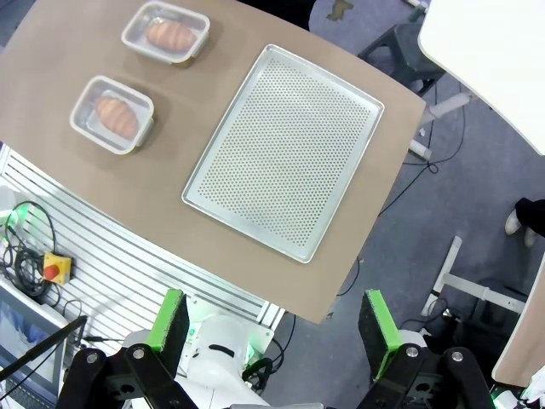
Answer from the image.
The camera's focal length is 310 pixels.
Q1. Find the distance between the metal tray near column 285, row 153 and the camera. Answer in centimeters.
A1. 65 centimeters

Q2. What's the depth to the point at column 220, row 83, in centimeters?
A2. 64 centimeters

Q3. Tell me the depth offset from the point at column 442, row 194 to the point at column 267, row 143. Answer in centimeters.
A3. -99 centimeters

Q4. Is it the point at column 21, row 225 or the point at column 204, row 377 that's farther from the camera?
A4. the point at column 21, row 225

